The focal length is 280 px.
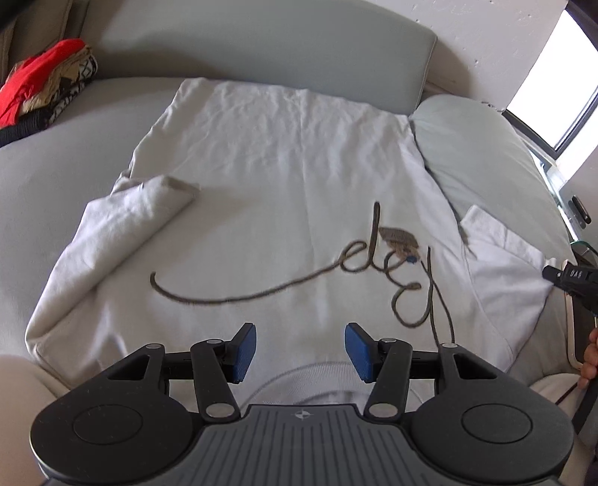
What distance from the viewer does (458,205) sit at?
0.36m

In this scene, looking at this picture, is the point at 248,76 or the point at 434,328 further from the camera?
the point at 248,76

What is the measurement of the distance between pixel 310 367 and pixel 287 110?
15.31 inches

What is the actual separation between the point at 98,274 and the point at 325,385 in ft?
0.58

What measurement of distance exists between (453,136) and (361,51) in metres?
0.26

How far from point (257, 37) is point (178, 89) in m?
0.20

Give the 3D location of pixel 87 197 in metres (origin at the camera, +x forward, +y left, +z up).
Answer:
(0.223, 0.218, 0.051)

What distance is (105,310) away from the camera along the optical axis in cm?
15.3

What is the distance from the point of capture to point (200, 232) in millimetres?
225

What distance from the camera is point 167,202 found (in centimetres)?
21.4

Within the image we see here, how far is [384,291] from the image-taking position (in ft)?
0.74

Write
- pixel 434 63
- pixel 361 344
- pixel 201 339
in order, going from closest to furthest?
pixel 361 344 → pixel 201 339 → pixel 434 63

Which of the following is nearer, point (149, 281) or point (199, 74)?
point (149, 281)

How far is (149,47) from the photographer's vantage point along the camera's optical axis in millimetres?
430

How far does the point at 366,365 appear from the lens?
0.10 metres

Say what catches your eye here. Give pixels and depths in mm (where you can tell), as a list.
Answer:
- grey sofa [44,179]
- white t-shirt [283,186]: 294 mm

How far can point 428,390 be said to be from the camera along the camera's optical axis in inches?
6.55

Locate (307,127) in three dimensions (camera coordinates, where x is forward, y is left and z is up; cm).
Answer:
(39.6, -1.3, 17.7)
